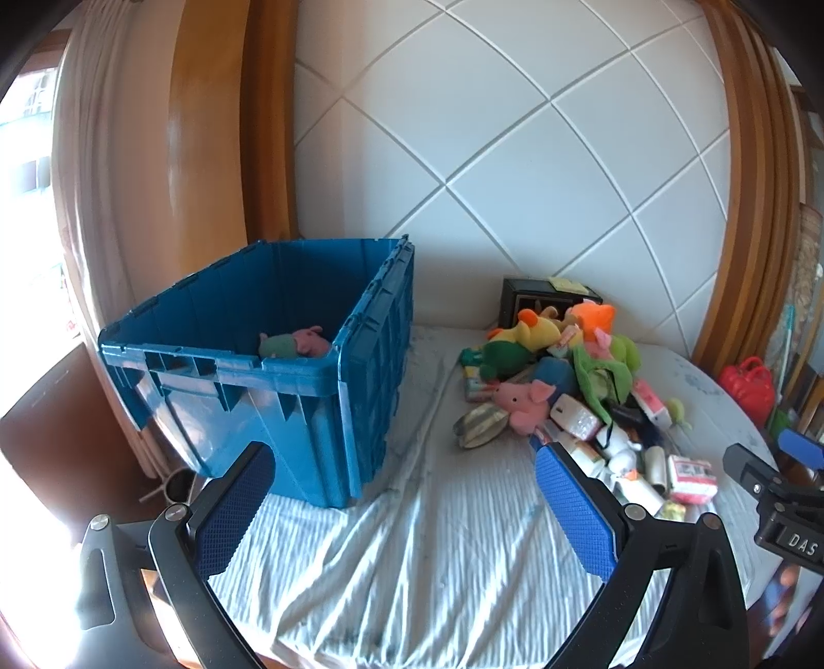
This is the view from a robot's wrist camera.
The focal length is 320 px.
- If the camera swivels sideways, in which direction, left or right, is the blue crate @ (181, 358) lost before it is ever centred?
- Right
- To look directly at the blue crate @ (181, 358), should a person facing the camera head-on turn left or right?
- Right
